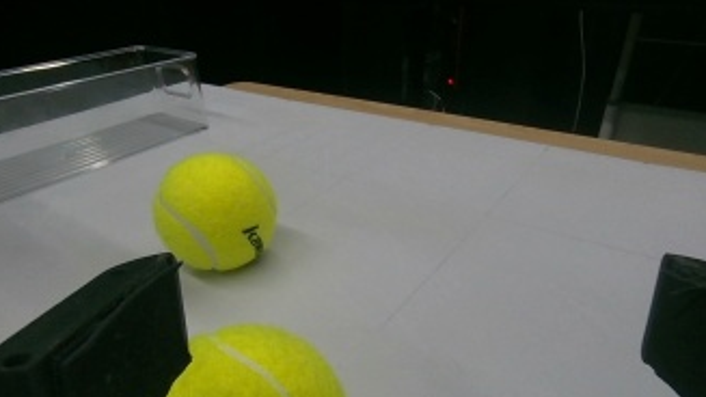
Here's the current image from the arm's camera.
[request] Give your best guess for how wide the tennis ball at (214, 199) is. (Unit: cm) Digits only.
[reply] 6.2
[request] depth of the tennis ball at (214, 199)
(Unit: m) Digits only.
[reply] 0.239
